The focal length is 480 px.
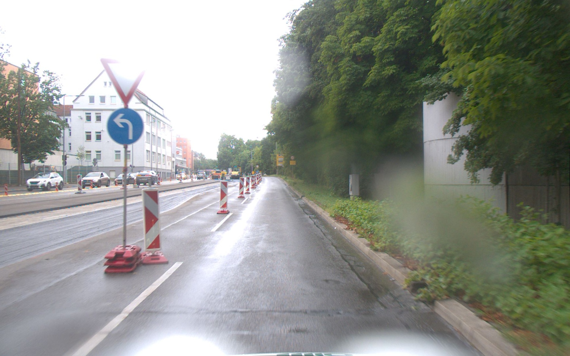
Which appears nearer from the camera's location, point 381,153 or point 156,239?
point 156,239

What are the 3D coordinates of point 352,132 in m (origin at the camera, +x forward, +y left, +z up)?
(22.90, -2.99, 1.96)

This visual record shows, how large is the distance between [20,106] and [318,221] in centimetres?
4620

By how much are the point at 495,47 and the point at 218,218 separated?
1115 cm

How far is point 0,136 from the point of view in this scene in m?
56.6

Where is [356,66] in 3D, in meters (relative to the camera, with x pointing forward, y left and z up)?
(21.19, -2.97, 4.60)

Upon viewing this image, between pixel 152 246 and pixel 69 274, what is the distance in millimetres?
1525

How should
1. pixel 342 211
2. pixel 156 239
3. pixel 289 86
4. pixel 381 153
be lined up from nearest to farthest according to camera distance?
pixel 156 239 < pixel 342 211 < pixel 381 153 < pixel 289 86

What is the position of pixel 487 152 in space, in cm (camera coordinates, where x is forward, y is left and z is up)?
(1235, -509, 57)

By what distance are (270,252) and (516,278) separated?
5.29m

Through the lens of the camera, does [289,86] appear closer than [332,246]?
No

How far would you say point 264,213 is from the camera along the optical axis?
18358mm

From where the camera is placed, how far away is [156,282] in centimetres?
682

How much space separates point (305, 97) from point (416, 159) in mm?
13293

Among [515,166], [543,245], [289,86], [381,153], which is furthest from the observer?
[289,86]

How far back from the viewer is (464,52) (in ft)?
28.8

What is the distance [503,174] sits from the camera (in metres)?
12.9

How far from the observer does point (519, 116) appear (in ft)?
24.2

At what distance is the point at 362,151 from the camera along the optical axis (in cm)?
2203

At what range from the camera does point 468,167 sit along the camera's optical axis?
1352cm

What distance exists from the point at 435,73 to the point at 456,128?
6164 millimetres

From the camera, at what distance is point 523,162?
13518mm

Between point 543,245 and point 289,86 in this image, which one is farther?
point 289,86
